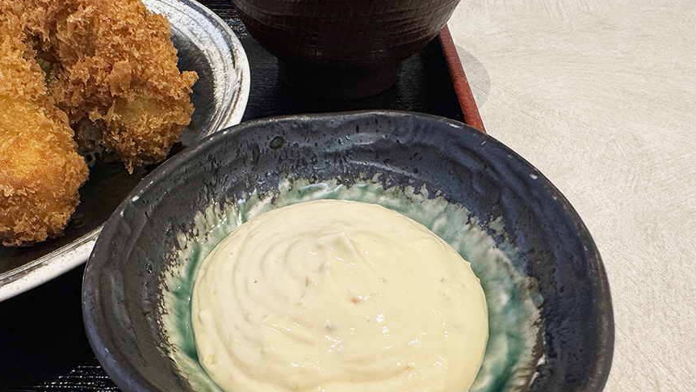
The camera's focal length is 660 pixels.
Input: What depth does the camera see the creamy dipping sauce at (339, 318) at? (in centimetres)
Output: 14.9 centimeters
